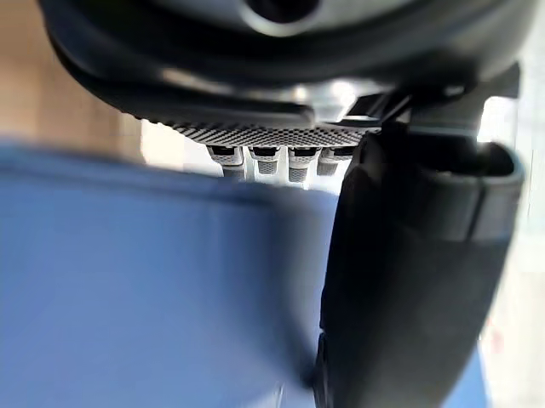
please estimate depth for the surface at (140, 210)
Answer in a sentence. It's about 7.4cm away.
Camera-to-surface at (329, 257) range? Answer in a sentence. It's roughly 7.2cm from the lens.
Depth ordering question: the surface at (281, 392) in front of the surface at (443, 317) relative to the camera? No
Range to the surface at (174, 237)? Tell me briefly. Approximately 8.0cm.
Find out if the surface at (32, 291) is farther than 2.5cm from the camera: Yes
